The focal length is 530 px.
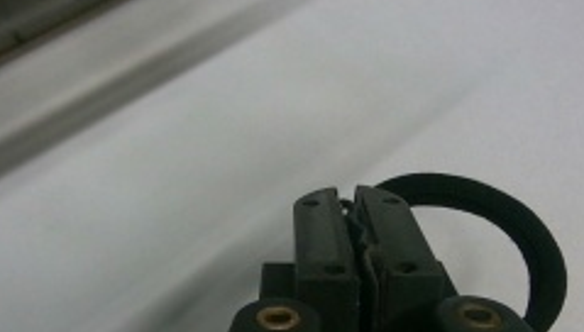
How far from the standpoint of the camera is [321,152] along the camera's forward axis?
173mm

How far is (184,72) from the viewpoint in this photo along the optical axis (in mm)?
187

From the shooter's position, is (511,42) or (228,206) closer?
(228,206)

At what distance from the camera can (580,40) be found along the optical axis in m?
0.21

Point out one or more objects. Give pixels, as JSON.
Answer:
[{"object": "ring", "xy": [526, 242]}]

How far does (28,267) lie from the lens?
144 millimetres

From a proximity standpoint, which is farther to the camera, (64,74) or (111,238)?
(64,74)

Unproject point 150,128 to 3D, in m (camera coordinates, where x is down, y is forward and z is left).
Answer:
(-0.012, 0.173, 0.046)

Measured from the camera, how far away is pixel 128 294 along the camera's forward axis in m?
0.14

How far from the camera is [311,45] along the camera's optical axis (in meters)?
0.20

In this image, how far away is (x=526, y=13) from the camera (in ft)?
0.72

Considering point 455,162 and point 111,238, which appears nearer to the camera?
point 111,238

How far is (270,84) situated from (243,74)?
1.0cm

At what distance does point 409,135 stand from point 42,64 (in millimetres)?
126

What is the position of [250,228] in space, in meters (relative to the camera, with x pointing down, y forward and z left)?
(0.019, 0.157, 0.012)

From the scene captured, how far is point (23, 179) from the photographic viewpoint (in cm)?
15.9

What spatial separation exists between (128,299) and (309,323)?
0.287ft

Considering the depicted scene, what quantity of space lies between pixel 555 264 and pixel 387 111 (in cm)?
9.5
